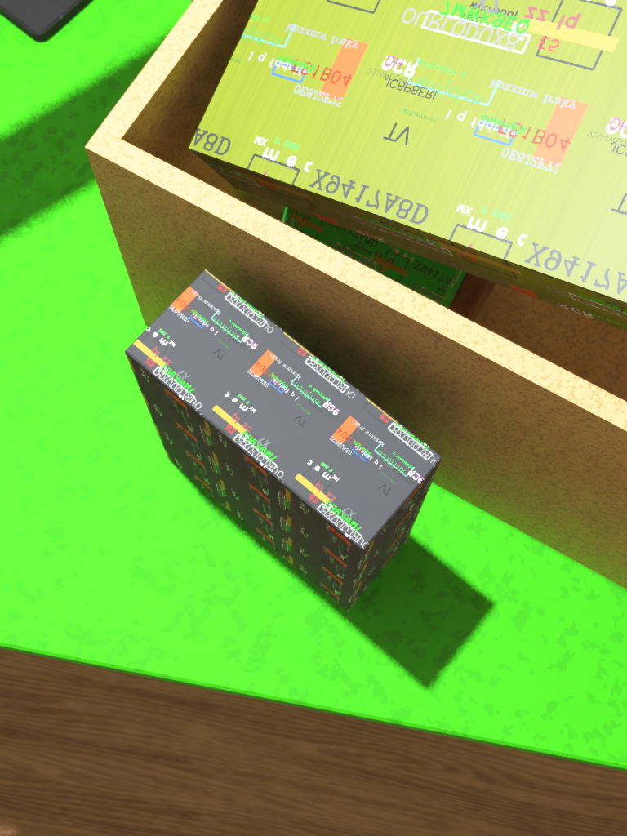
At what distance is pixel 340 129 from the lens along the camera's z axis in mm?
534

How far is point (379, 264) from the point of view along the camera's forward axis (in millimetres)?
692

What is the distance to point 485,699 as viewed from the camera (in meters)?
0.67

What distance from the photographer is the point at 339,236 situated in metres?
0.69

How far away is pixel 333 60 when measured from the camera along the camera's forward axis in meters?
0.54

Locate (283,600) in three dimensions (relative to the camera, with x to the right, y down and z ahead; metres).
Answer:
(-0.019, 0.116, 0.687)

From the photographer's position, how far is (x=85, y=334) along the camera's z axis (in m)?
0.74

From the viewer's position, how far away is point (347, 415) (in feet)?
1.73

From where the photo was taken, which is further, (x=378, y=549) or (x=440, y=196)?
(x=378, y=549)

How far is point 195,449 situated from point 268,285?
107 mm

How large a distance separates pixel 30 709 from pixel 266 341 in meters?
0.95

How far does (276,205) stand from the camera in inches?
30.48

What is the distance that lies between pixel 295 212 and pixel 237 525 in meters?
0.20

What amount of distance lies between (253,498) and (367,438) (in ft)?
0.35

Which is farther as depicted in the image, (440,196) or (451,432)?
(451,432)

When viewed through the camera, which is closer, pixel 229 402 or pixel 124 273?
pixel 229 402

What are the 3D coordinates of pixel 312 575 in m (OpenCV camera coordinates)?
(-0.001, 0.097, 0.669)
